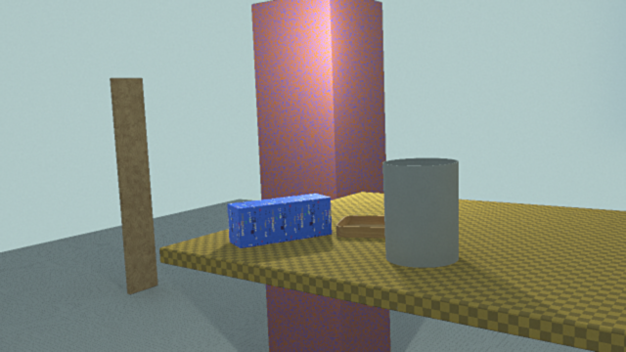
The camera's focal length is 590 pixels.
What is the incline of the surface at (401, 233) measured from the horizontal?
Roughly 89 deg
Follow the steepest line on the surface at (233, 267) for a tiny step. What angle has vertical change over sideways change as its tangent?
Roughly 89 deg
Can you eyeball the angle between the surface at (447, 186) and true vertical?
Roughly 0 deg
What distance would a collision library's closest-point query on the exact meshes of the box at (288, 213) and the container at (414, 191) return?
Roughly 18 centimeters
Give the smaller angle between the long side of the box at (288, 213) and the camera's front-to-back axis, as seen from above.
Roughly 64 deg
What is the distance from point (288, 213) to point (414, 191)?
Roughly 30 centimeters
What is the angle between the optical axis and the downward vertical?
Roughly 83 deg
